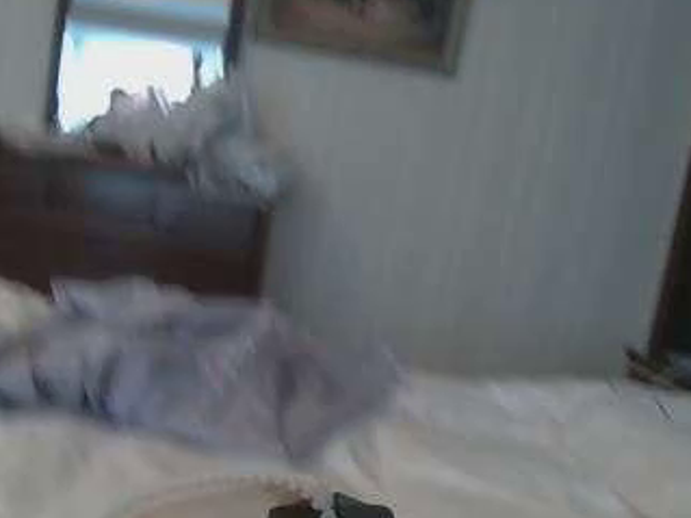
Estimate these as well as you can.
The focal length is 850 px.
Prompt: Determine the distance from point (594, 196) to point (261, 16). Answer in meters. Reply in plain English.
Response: 1.44m

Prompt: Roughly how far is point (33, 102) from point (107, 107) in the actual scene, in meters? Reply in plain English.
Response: Close to 0.41m.

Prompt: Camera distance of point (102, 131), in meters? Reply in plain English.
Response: The camera is 2.93m from point (102, 131).

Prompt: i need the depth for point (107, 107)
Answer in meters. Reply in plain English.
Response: The camera is 2.98m from point (107, 107).

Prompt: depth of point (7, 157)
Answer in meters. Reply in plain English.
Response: I'd say 2.78m.

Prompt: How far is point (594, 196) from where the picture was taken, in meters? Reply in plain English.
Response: Estimated at 3.35m.

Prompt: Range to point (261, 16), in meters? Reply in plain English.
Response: It's roughly 3.23m from the lens.

